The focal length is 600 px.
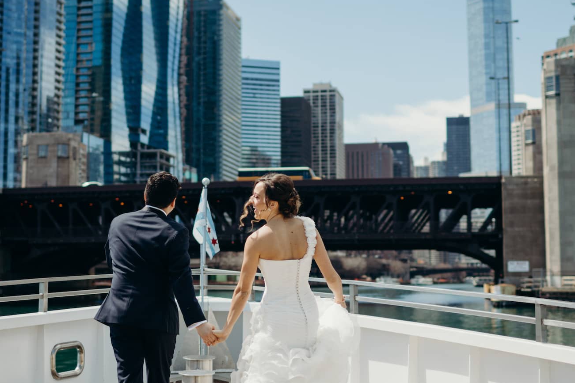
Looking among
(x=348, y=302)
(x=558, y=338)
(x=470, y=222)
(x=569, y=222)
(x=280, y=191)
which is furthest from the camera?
(x=470, y=222)

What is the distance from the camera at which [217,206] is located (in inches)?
2144

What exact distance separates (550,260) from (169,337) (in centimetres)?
4592

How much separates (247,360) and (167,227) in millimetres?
1037

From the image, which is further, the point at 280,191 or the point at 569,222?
the point at 569,222

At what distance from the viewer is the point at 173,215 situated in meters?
4.88

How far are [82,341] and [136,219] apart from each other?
128 inches

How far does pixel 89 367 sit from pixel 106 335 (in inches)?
17.2

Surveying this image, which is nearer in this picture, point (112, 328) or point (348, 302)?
point (112, 328)

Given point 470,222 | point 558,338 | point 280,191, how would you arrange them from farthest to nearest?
point 470,222, point 558,338, point 280,191

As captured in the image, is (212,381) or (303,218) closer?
(303,218)

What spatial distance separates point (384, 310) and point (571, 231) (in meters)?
14.0

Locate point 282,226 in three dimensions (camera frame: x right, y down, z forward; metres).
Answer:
(-0.03, 0.23, 3.90)

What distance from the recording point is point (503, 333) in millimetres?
30437

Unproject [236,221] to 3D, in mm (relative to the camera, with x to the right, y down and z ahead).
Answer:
(-4836, 2835, 56387)

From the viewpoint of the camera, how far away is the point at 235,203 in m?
50.9

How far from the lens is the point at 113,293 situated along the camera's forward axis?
401 centimetres

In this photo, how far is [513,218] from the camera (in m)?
47.3

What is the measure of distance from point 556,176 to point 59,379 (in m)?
44.4

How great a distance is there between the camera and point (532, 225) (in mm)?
47074

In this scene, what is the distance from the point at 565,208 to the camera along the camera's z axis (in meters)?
44.5

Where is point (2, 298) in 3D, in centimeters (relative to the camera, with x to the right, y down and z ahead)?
(-293, 110, 594)

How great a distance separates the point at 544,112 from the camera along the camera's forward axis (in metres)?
46.4
